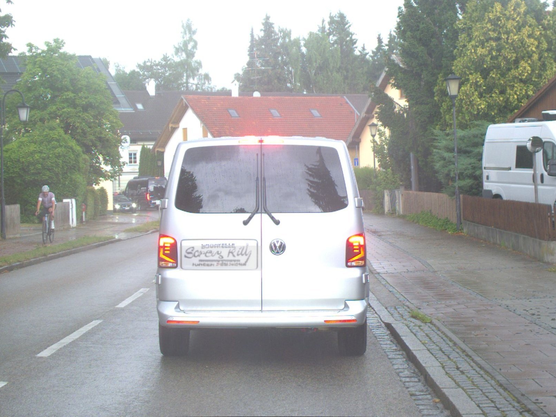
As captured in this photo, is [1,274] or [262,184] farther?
[1,274]

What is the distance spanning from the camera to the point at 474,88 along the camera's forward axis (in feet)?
112

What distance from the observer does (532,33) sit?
3441 centimetres

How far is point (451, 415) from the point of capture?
809 centimetres

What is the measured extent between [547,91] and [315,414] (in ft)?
90.3

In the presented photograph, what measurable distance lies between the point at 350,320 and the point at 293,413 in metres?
0.88

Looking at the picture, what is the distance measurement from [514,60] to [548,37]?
1.35 metres

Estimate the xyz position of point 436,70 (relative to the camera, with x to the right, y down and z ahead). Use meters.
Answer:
(5.12, -4.42, 38.49)

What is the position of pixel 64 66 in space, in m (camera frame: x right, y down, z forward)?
(-10.82, -7.15, 60.17)

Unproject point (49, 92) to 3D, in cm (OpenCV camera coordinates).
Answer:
(-1121, -566, 5841)

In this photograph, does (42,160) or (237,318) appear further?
(42,160)

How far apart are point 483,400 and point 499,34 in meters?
27.9

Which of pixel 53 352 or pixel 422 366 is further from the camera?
pixel 53 352

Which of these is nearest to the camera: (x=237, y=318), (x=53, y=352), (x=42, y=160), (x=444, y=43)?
(x=237, y=318)

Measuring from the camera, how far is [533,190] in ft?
89.3

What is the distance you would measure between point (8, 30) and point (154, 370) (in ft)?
78.6

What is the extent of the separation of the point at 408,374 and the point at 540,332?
2.26 m

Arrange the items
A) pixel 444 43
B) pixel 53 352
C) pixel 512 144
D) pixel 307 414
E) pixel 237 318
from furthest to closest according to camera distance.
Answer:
pixel 444 43, pixel 512 144, pixel 53 352, pixel 237 318, pixel 307 414

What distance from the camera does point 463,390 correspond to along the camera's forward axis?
8.45 metres

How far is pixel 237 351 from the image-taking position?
980cm

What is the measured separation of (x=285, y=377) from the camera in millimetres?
9739

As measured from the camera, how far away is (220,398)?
369 inches

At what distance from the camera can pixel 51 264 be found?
2515 cm
